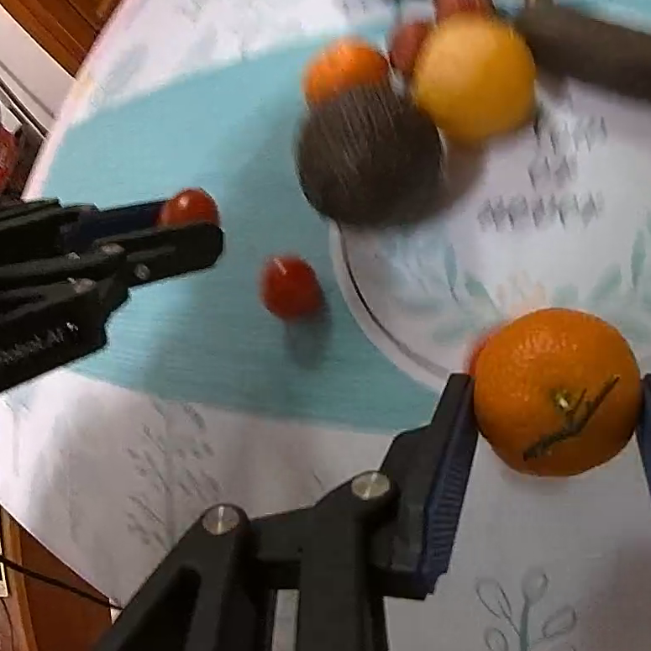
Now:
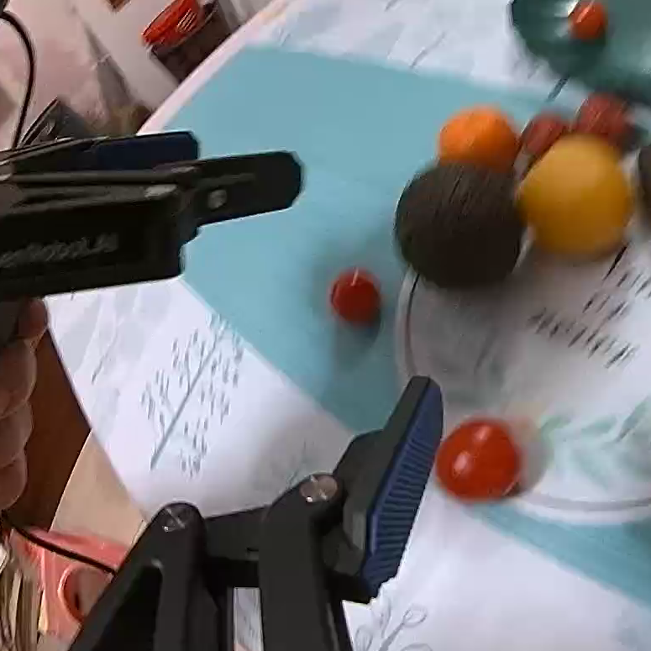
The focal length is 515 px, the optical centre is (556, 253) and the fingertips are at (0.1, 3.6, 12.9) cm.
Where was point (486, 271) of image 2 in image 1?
[416, 189]
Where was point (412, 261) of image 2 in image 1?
[333, 214]
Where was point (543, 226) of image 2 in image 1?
[452, 123]
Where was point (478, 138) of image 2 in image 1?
[346, 69]
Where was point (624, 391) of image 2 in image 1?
[613, 239]
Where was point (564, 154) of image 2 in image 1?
[447, 41]
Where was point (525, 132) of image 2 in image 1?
[389, 49]
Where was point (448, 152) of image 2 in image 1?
[322, 96]
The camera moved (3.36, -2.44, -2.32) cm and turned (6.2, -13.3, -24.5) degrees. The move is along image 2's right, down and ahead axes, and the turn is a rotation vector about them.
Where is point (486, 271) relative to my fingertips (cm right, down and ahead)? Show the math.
In image 1: (416, 189)
Lens distortion: small
Corrected for the turn = (416, 189) rotated by (-6.2, 13.3, 24.5) degrees = (562, 219)
Disparity in x = 562 − 486 = 76 px
Pixels from centre = 562 − 556 = 6 px
Depth = (focal length × move right − pixels from centre × move ahead) / disparity = (515 × 3.36 − 6 × (-2.32)) / 76 = (1730.4 − (-13.92)) / 76 = 1744.32 / 76 = 23.0 cm
Right of the camera = (x − centre x) × depth / focal length = (486 − 556) × 23.0 / 515 = -3.1 cm
Down from the camera = (y − centre y) × depth / focal length = (271 − 253) × 23.0 / 515 = 0.8 cm
From the fingertips = (right, down, depth) − fingertips = (-3.1, 0.8, 23.0) − (0.1, 3.6, 12.9) = (-3.2, -2.8, 10.1) cm
Would the fingertips close on that exact spot? no
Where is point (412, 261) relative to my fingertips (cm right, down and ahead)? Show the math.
In image 1: (333, 214)
Lens distortion: large, but it mostly cancels out here
Corrected for the turn = (333, 214) rotated by (-6.2, 13.3, 24.5) degrees = (484, 211)
Disparity in x = 484 − 412 = 72 px
Pixels from centre = 484 − 556 = -72 px
Depth = (focal length × move right − pixels from centre × move ahead) / disparity = (515 × 3.36 − (-72) × (-2.32)) / 72 = (1730.4 − 167.04) / 72 = 1563.36 / 72 = 21.7 cm
Right of the camera = (x − centre x) × depth / focal length = (412 − 556) × 21.7 / 515 = -6.1 cm
Down from the camera = (y − centre y) × depth / focal length = (261 − 253) × 21.7 / 515 = 0.3 cm
From the fingertips = (right, down, depth) − fingertips = (-6.1, 0.3, 21.7) − (0.1, 3.6, 12.9) = (-6.2, -3.3, 8.8) cm
Would the fingertips close on that exact spot? no
